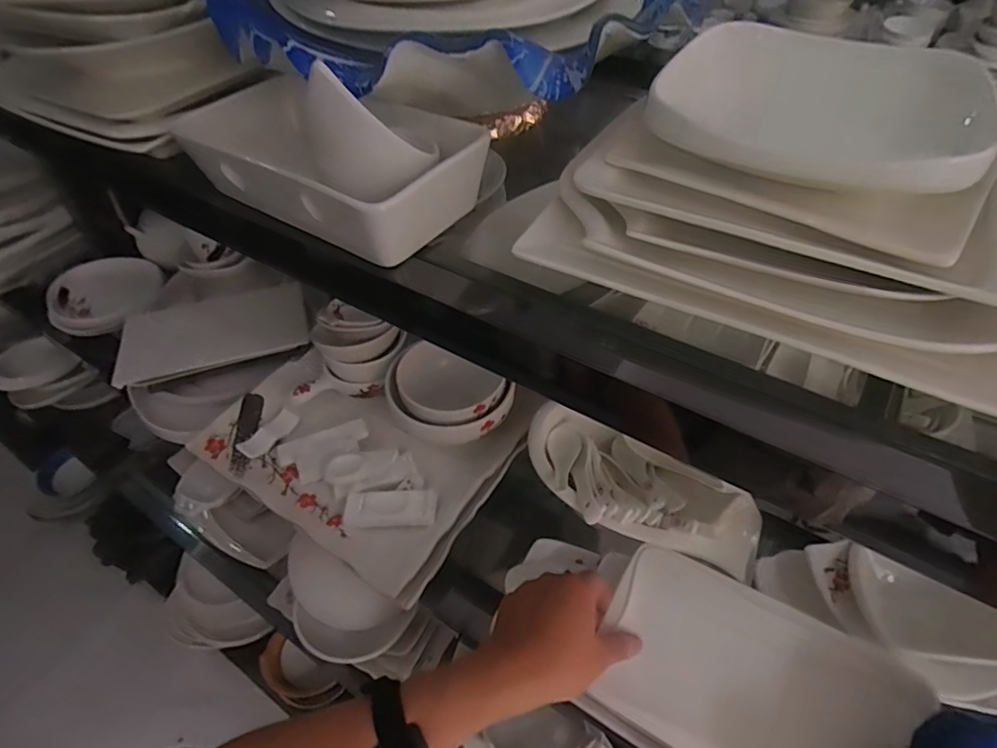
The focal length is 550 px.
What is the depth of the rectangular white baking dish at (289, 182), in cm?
45.1
